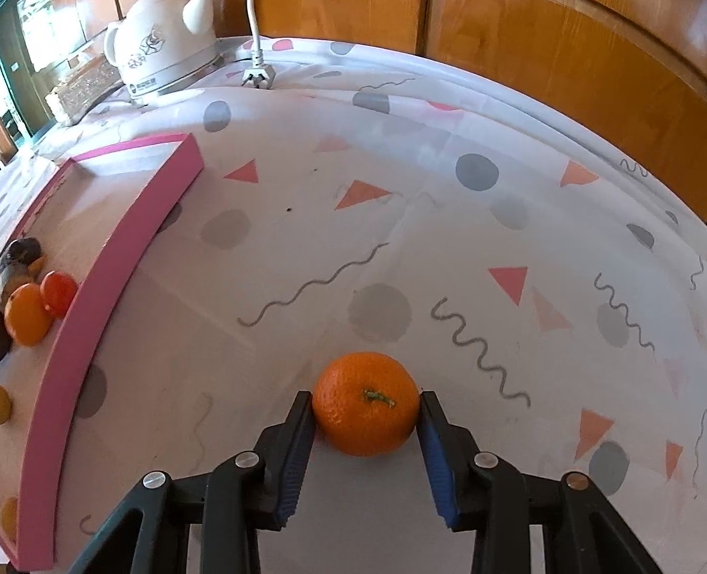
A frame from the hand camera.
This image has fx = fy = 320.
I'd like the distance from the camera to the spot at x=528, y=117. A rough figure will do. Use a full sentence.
From where the picture was taken, the spot at x=528, y=117 is about 23 cm away.

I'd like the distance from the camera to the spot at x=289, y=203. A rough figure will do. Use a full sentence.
From where the picture was taken, the spot at x=289, y=203 is about 19 cm away.

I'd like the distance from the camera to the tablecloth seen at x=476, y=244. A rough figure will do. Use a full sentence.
From where the picture was taken, the tablecloth seen at x=476, y=244 is about 18 cm away.

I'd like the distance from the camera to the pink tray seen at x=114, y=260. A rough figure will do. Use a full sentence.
From where the picture was taken, the pink tray seen at x=114, y=260 is about 14 cm away.

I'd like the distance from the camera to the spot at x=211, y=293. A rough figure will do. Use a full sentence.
From where the picture was taken, the spot at x=211, y=293 is about 16 cm away.

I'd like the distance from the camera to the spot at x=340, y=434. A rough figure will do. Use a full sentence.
From where the picture was taken, the spot at x=340, y=434 is about 10 cm away.

